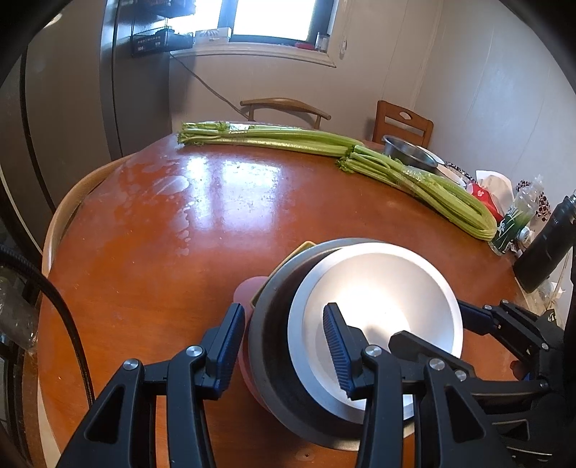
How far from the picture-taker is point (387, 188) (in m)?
0.409

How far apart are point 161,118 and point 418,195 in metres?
1.181

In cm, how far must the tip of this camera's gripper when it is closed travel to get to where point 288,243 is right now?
13.7

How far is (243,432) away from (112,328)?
0.147m

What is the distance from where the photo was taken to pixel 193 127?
0.389m

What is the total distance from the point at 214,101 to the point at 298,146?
3.059 ft

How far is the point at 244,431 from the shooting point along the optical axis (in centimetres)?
12.4

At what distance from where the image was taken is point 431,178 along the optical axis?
36.7 centimetres

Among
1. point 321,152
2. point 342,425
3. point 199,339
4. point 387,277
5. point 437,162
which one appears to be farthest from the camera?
point 437,162

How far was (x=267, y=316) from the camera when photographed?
0.117m

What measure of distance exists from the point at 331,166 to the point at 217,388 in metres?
0.440

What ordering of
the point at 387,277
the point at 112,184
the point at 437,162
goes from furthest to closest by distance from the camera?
the point at 437,162 → the point at 112,184 → the point at 387,277

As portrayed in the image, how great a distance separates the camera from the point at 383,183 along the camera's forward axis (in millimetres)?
423

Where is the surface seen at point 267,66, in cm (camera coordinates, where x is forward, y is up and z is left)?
(87.6, 99.3, 9.9)

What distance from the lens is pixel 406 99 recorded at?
1.041 m

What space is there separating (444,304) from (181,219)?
285 mm

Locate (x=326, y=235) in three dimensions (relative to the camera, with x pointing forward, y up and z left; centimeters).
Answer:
(27.9, 2.0, -5.2)

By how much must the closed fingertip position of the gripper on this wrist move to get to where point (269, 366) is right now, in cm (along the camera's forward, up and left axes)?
(-2.4, -2.6, 0.9)

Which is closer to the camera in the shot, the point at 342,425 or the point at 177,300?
the point at 342,425

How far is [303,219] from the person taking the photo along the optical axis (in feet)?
0.959

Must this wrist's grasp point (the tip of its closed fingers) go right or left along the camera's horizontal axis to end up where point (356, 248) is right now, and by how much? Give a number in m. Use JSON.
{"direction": "right", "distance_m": 0.045}

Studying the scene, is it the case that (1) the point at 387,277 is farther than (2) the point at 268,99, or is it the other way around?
(2) the point at 268,99

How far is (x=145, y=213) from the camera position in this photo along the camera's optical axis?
10.01 inches

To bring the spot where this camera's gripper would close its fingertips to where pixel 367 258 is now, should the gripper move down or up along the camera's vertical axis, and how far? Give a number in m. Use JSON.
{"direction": "up", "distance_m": 0.030}

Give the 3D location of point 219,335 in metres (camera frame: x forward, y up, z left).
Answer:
(0.090, -0.038, 0.029)

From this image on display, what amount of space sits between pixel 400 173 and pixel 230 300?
1.319 ft

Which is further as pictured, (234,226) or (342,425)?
(234,226)
